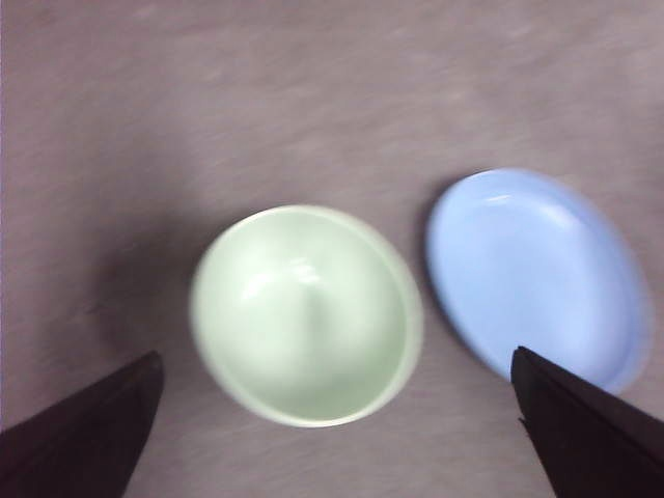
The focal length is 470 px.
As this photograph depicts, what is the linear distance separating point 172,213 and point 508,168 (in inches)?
12.44

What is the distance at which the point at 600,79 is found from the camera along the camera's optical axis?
57.6cm

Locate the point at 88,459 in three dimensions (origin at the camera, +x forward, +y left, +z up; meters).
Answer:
(0.092, 0.049, -0.041)

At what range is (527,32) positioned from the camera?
22.42 inches

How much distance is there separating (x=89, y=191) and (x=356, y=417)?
0.766 ft

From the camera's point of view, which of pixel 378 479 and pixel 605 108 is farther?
pixel 605 108

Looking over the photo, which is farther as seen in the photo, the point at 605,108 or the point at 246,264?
the point at 605,108

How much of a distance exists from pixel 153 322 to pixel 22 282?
80mm

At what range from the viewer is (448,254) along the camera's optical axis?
38.3 centimetres

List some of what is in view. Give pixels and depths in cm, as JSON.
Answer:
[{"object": "green bowl", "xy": [306, 313], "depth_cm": 33.9}]

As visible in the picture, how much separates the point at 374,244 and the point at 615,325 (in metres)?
0.235

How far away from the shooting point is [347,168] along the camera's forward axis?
15.79 inches

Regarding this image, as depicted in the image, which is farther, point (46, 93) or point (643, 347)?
point (643, 347)

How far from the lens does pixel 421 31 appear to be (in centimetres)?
50.8

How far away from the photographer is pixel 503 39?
1.797 feet

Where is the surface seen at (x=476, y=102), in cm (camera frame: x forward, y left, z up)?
(48.8, -14.1, 15.2)

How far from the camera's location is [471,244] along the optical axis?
0.399 meters

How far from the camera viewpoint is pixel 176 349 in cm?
30.1
